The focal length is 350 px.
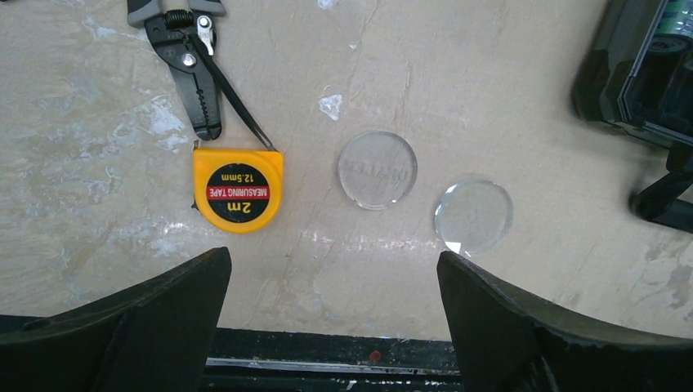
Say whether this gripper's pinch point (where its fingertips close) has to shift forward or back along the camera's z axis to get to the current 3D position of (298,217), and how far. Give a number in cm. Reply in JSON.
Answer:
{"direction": "forward", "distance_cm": 11.3}

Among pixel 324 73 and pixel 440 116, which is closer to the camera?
pixel 324 73

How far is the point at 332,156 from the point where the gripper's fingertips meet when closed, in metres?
0.119

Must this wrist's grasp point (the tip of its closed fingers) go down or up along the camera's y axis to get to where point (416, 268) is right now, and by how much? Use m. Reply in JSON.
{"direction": "down", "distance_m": 0.033}

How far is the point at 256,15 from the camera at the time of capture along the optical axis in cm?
22.4

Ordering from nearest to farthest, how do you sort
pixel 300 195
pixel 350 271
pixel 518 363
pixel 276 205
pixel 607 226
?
pixel 518 363 < pixel 276 205 < pixel 300 195 < pixel 350 271 < pixel 607 226

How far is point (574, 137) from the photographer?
284 millimetres

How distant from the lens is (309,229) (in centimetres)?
26.5

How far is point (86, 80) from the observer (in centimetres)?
21.7

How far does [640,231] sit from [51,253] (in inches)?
18.75

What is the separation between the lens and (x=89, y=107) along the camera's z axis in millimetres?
221

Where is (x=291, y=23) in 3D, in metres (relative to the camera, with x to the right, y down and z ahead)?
(-0.039, -0.114, 0.229)

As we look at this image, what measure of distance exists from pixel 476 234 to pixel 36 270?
32.2 cm

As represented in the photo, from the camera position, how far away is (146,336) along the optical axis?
86mm

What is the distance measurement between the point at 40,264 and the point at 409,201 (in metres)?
0.265

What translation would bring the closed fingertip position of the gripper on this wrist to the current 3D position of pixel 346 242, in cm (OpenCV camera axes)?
(0.4, 1.1, 12.5)

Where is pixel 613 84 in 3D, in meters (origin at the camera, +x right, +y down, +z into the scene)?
(0.174, -0.075, 0.231)

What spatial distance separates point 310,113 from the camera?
24.5cm

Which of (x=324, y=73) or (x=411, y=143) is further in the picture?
(x=411, y=143)

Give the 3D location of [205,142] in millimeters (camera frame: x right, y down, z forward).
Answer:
(-98, -37, 236)

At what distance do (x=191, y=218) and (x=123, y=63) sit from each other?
10.7 cm

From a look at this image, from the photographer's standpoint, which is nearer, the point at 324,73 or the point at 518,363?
the point at 518,363

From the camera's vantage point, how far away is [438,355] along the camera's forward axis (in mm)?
315

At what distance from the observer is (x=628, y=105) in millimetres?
228

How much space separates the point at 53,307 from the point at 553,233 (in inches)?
15.51

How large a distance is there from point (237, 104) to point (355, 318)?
0.189 meters

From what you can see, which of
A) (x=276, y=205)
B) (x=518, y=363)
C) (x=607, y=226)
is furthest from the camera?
(x=607, y=226)
